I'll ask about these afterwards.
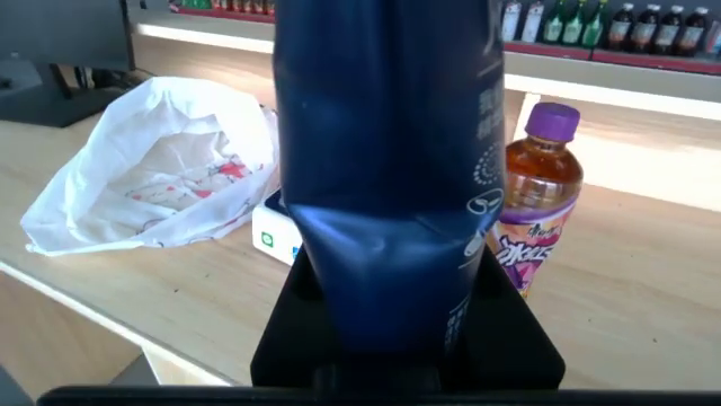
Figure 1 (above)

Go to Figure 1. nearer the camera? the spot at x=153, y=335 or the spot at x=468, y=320 The spot at x=468, y=320.
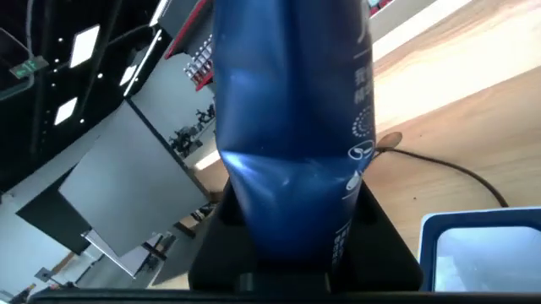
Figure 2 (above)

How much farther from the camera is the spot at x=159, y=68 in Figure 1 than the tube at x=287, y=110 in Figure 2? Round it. 85 centimetres.
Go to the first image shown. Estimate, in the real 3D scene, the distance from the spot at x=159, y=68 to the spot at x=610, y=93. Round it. 94 centimetres.
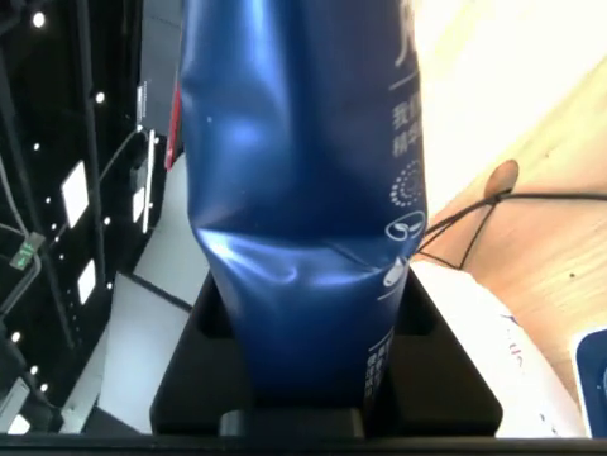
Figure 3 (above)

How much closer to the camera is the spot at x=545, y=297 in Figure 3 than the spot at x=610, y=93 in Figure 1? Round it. 11 centimetres.
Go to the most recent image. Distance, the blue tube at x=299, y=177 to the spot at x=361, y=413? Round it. 4 centimetres.
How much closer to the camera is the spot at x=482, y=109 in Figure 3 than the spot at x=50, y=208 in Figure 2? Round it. 224 centimetres.
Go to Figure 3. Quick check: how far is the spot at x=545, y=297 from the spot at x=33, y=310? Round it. 442 centimetres.
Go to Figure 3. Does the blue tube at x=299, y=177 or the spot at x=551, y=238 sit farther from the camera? The spot at x=551, y=238.
